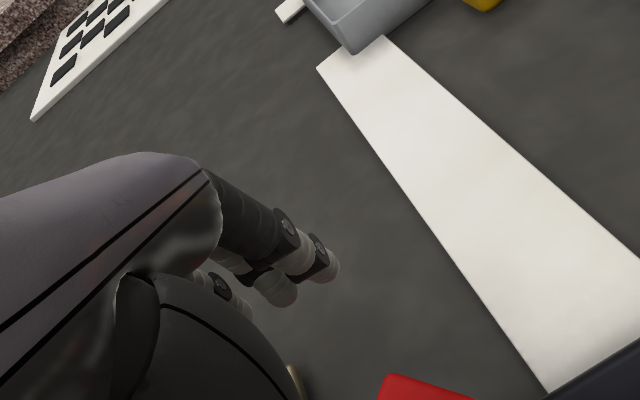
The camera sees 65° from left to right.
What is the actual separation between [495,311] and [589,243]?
2.55 inches

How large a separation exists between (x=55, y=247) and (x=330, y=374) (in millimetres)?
304

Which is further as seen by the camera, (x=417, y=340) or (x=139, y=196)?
(x=417, y=340)

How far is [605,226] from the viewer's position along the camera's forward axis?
294 millimetres

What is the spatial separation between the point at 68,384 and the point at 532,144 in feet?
1.166

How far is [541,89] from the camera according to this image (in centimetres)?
38.2

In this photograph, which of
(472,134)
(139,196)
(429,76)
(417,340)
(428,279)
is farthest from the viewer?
(429,76)

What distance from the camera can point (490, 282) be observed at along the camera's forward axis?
30.5 centimetres

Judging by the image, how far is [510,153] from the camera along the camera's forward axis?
1.153 feet

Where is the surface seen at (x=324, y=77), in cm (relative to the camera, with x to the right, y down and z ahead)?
(0.5, -13.6, 55.9)

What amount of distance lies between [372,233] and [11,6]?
5.952 feet

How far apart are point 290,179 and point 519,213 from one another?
242 millimetres

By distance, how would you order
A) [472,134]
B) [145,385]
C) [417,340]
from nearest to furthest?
[145,385], [417,340], [472,134]

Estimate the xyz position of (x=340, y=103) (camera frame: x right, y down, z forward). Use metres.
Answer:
(0.022, -0.101, 0.529)

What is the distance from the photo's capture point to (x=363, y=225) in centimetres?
40.8

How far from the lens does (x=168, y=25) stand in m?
1.092

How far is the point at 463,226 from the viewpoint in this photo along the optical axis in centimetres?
33.9

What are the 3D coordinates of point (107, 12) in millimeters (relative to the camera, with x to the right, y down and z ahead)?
(-615, -543, 1458)

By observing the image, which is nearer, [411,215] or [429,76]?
[411,215]

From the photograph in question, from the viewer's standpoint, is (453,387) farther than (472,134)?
No

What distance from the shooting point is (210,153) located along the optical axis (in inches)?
24.98

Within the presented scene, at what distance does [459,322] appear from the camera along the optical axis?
1.024 ft

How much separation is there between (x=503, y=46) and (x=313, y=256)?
337mm
